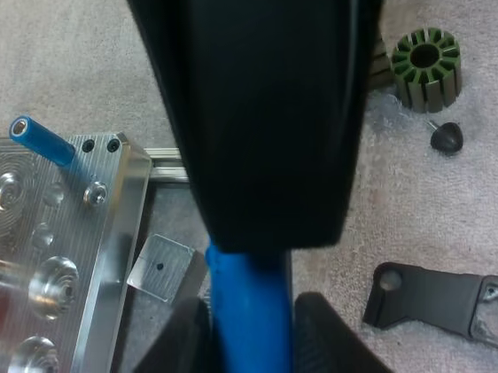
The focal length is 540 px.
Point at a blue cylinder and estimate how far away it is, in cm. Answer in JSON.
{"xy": [27, 133], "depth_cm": 35.5}
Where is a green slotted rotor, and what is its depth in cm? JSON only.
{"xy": [425, 58], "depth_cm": 33.7}
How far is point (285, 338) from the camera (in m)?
0.097
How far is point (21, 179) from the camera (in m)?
0.407
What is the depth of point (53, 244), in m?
0.373
